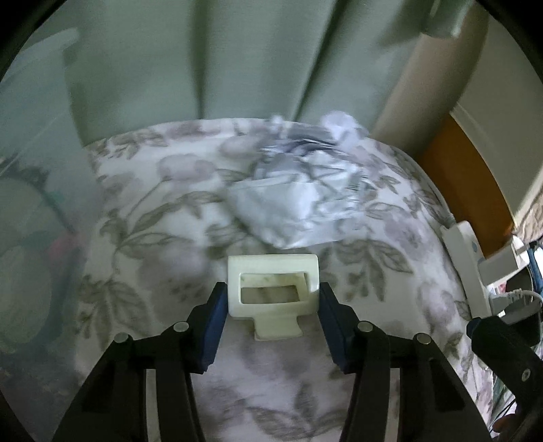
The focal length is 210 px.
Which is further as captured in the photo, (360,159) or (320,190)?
(360,159)

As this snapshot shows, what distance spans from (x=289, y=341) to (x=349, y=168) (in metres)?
0.115

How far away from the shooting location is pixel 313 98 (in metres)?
0.198

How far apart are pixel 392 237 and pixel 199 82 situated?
24.8 cm

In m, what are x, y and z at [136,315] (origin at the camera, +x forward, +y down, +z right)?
(0.111, 0.054, -0.088)

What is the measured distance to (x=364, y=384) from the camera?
0.046 meters

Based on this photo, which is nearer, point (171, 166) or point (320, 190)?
point (320, 190)

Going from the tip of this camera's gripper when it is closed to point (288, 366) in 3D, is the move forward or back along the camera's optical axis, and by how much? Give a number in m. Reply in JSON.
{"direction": "back", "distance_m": 0.022}

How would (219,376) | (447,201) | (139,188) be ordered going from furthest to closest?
(447,201)
(139,188)
(219,376)

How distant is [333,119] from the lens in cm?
11.8

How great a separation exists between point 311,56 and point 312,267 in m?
0.192

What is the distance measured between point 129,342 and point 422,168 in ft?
1.258

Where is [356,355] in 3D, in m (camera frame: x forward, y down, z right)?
(0.063, 0.045, 0.032)

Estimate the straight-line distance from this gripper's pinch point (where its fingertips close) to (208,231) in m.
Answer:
0.061

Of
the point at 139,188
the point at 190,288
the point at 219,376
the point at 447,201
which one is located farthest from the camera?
the point at 447,201

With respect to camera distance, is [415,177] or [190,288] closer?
[190,288]

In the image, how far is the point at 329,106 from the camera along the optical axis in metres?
0.210

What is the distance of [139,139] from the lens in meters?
0.194

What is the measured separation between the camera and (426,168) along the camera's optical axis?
9.64 inches

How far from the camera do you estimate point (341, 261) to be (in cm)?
15.1

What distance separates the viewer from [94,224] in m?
0.138

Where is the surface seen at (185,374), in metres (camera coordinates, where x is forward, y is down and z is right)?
(0.051, 0.044, -0.026)

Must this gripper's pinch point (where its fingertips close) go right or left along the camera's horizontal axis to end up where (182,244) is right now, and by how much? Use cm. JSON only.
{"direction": "left", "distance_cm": 6.3}

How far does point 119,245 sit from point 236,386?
0.132 meters

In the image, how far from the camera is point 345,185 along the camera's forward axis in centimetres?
11.7

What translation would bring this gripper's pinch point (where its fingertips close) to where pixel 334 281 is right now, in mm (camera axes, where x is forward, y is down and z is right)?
(11, 0, 47)

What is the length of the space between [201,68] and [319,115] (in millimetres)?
148
